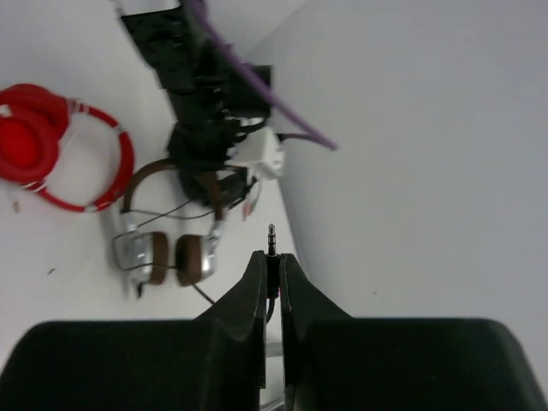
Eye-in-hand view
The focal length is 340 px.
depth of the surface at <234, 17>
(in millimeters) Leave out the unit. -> 893
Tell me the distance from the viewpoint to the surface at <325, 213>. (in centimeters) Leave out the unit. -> 82.7
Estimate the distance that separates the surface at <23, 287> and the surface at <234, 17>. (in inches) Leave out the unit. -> 31.6
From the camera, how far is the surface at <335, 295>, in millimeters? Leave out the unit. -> 804
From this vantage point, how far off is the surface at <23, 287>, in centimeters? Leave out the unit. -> 40.0
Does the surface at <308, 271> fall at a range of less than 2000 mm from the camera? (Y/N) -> Y
